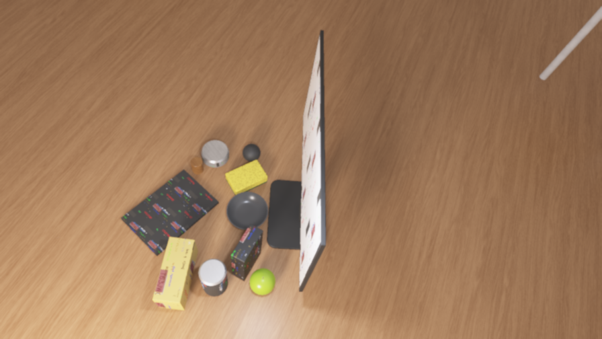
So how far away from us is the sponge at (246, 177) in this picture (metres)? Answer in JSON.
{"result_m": 1.21}

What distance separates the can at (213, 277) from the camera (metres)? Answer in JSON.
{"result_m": 0.97}

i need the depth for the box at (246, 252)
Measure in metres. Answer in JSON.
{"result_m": 0.96}

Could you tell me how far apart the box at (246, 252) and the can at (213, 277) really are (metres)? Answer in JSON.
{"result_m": 0.10}

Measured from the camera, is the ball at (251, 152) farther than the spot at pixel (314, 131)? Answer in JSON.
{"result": true}

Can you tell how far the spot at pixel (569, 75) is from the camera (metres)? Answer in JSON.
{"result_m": 1.67}

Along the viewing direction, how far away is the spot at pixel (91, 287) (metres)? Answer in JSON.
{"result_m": 1.04}

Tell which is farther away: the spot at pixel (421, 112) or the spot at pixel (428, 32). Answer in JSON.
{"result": "spot at pixel (428, 32)"}

